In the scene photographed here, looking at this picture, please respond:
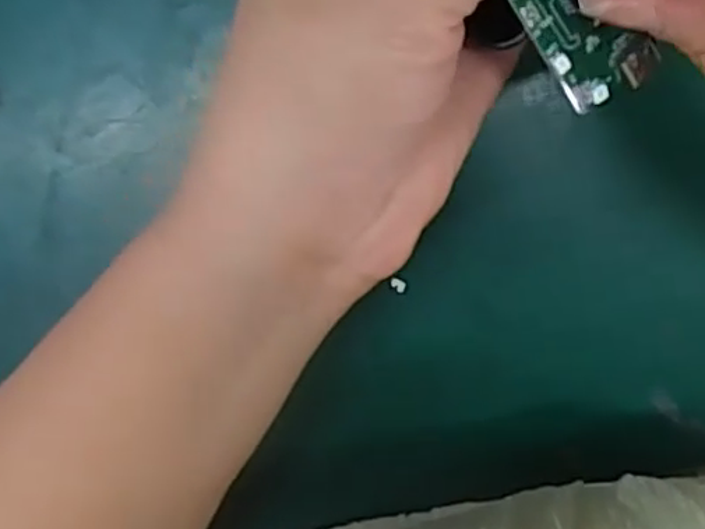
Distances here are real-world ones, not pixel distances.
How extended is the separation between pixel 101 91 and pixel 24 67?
0.99 inches

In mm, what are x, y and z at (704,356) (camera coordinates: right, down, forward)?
(116, 30, 274)

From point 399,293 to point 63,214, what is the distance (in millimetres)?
114

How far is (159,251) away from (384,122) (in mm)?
58

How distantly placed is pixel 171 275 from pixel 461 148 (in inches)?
2.67

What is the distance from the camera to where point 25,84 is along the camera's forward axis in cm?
26.7

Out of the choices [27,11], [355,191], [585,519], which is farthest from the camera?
[27,11]

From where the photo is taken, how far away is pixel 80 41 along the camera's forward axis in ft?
0.863

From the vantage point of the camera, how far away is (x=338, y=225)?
6.41 inches

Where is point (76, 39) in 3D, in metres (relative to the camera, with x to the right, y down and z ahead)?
(-0.088, -0.072, 0.263)

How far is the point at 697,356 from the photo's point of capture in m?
0.275

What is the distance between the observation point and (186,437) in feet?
0.633

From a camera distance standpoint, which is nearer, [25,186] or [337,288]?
[337,288]

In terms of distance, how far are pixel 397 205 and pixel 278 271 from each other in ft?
0.090

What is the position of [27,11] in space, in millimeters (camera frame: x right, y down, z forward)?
(-104, -81, 262)

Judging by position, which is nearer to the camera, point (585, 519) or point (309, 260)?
point (309, 260)

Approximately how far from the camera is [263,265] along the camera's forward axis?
16.8 centimetres

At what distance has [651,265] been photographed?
10.81 inches

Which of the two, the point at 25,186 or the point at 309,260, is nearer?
the point at 309,260

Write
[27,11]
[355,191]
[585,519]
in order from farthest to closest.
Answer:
[27,11] → [585,519] → [355,191]

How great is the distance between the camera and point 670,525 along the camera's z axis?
18.8cm

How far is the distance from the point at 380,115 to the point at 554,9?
4.1 centimetres

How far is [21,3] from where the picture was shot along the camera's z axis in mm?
261
